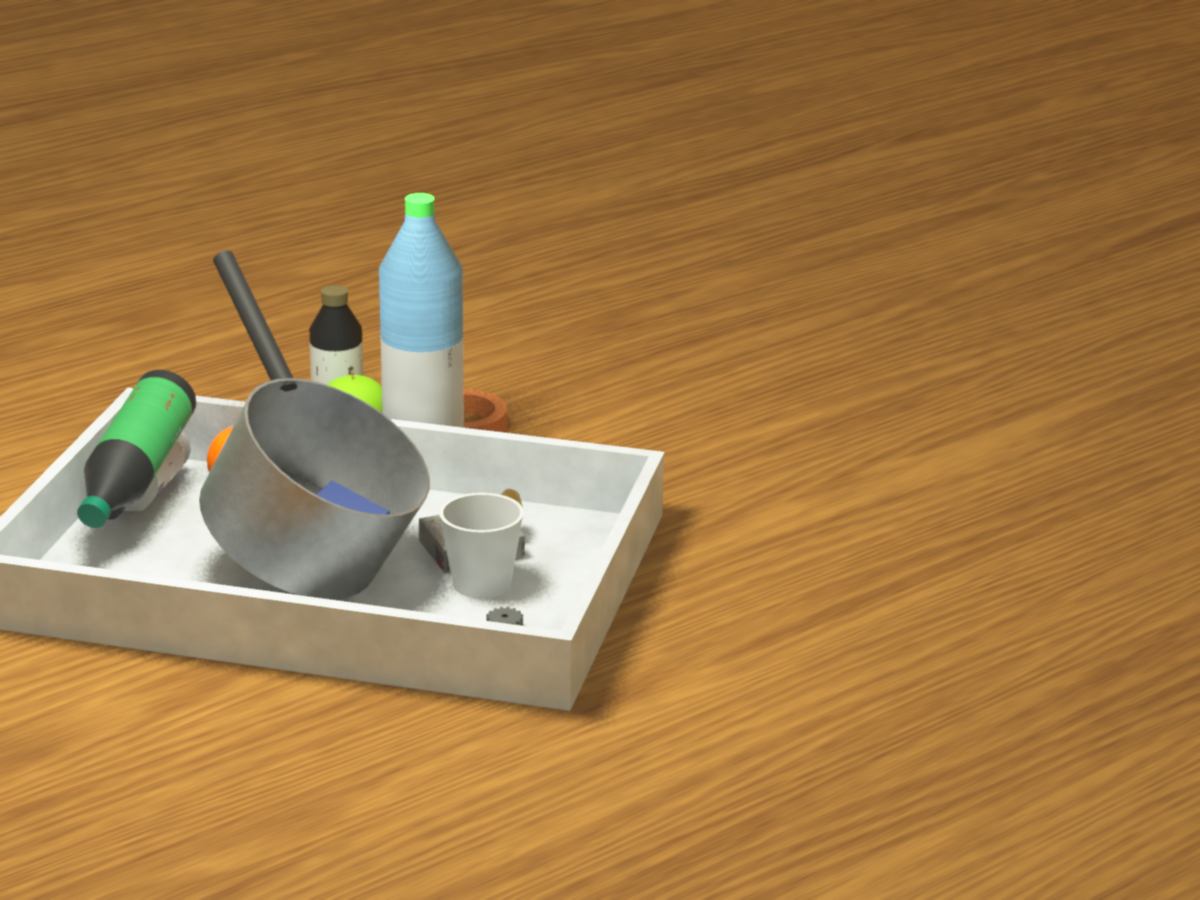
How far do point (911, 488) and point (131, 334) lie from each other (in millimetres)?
988

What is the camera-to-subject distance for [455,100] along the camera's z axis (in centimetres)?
388.8

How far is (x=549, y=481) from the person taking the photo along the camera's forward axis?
265.2 centimetres

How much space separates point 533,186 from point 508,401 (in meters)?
0.719

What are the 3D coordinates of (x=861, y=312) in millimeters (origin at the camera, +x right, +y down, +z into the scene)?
(329, -173, 3157)

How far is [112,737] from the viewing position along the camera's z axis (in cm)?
225.0

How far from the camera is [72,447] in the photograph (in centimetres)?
260.7

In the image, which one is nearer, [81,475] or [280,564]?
[280,564]

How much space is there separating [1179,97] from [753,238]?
0.955 m

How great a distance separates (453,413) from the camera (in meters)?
2.693

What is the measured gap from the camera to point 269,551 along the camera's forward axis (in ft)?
7.882

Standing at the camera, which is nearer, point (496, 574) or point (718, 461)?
point (496, 574)

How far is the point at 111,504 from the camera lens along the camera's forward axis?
2495 millimetres

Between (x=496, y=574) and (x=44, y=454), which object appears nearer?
(x=496, y=574)

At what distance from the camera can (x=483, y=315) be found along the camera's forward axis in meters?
3.129

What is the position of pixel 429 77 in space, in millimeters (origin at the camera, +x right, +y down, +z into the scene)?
(-271, -593, 3990)

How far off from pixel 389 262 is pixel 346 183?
0.949 metres

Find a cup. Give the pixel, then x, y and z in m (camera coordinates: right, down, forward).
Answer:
(481, 542), at (-0.115, 0.090, 2.442)
